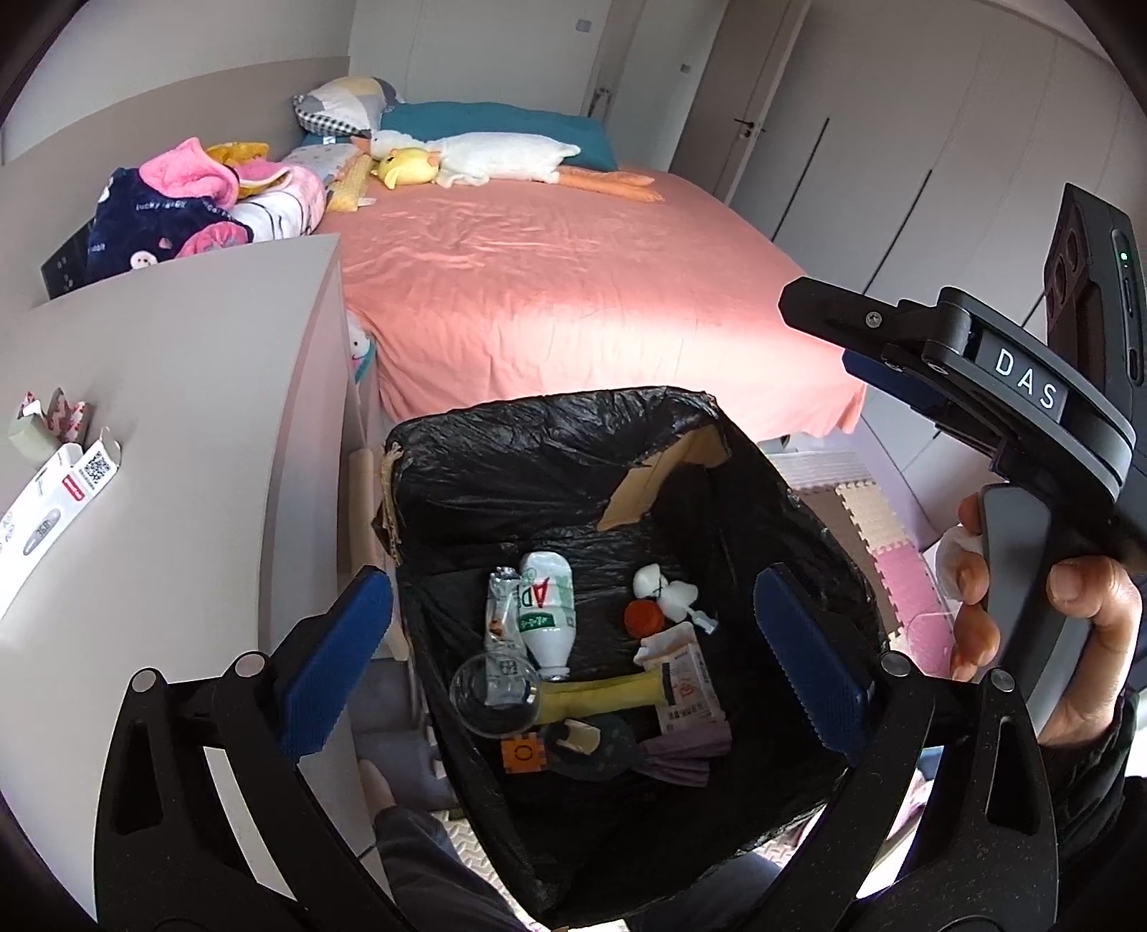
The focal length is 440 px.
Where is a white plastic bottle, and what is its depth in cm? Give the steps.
Pixel: (547, 622)
Endpoints: (518, 616), (575, 616)
Size in pixels = 575 - 518 = 57 px
Real size ≈ 5.9 cm
Depth = focal length * real size / size in pixels = 440 * 5.9 / 57 = 45.5 cm
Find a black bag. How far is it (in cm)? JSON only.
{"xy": [627, 480], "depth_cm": 49.4}
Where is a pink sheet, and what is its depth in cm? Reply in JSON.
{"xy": [503, 289], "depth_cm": 86.7}
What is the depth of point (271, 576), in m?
0.16
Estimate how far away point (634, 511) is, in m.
0.56
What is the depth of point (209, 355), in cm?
21.9
